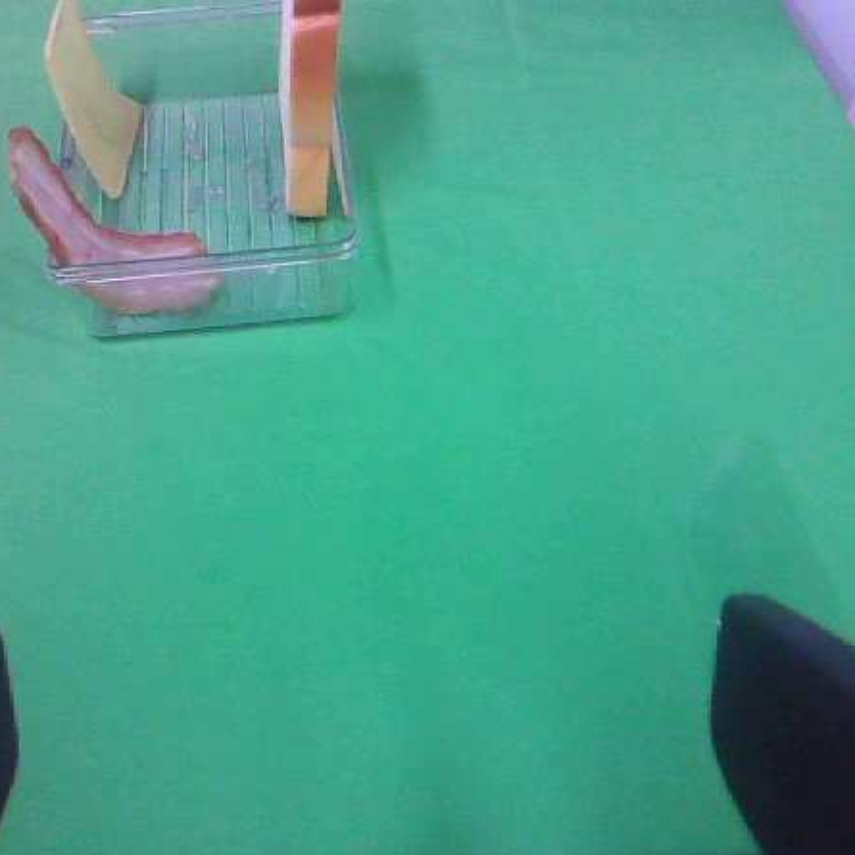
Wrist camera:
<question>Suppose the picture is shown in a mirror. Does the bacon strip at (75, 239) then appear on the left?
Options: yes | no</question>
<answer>no</answer>
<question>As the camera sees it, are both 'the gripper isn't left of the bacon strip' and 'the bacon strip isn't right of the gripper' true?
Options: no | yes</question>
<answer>yes</answer>
